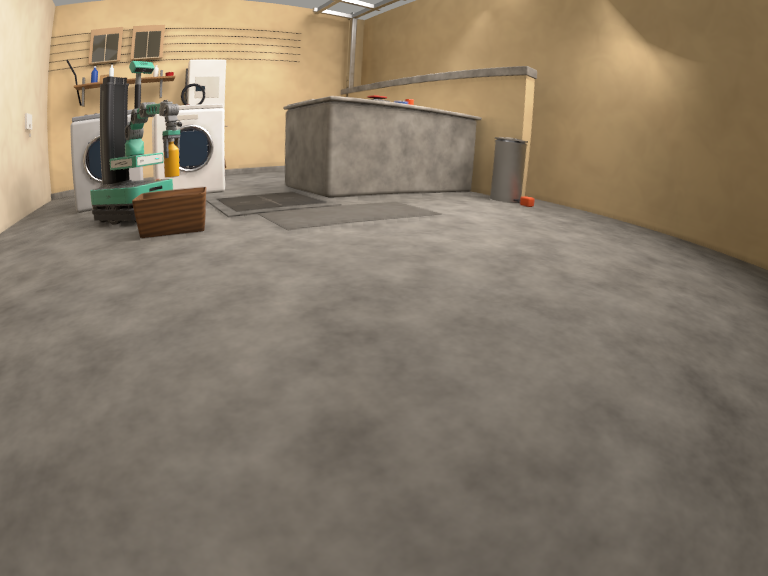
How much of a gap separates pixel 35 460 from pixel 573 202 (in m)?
4.420

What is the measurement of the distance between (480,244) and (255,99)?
16.081 ft

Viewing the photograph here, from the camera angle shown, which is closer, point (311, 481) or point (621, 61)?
point (311, 481)

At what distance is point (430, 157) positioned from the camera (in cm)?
354.6

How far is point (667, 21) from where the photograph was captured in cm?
224.2

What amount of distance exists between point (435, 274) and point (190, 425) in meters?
1.033

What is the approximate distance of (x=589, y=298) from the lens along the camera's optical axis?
1.266m

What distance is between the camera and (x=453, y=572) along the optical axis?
0.378m

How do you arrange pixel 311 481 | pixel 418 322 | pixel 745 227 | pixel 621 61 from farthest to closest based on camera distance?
pixel 621 61, pixel 745 227, pixel 418 322, pixel 311 481

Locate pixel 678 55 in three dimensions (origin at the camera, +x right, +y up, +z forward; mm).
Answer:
(2757, 2177, 2296)

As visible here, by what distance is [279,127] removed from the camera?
18.174 feet

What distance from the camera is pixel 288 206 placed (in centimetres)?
257.7

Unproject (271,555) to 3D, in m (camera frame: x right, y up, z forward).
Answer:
(-0.145, -0.344, 0.387)

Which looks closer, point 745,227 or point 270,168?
point 745,227

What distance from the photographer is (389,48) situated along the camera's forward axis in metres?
5.538

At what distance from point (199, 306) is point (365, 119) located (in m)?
2.478

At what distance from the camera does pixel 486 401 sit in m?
0.720

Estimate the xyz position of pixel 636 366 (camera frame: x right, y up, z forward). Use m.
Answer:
(0.668, -0.208, 0.832)

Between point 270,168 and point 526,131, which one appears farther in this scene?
point 270,168

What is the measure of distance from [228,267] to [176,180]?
2.366 m

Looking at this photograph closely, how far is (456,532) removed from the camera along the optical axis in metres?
0.438

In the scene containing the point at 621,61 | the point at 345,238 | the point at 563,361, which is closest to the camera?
the point at 563,361

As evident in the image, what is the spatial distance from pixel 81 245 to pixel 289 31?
5.122 metres
